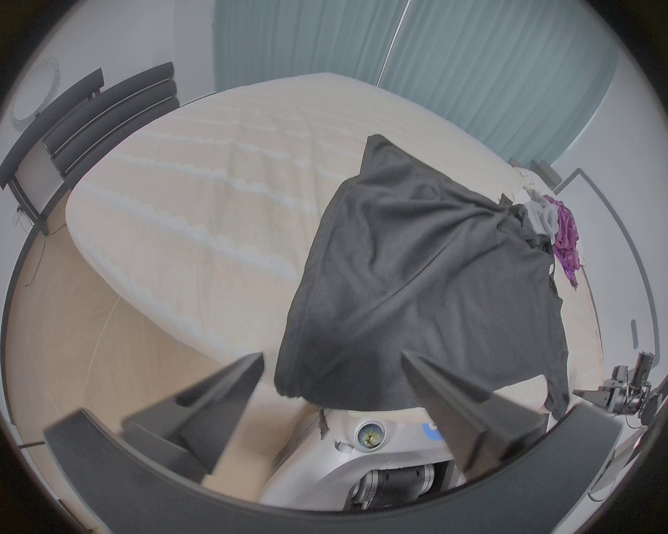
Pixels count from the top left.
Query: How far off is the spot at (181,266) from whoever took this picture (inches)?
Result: 5.2
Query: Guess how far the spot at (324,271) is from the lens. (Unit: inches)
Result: 6.1
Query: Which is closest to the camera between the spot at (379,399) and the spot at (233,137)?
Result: spot at (379,399)
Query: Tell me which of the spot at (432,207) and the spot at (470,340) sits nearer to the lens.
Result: spot at (470,340)
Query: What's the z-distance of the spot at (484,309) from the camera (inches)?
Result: 6.8
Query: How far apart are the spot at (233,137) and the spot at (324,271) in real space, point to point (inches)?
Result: 10.7
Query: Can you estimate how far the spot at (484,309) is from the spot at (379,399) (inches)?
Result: 6.4
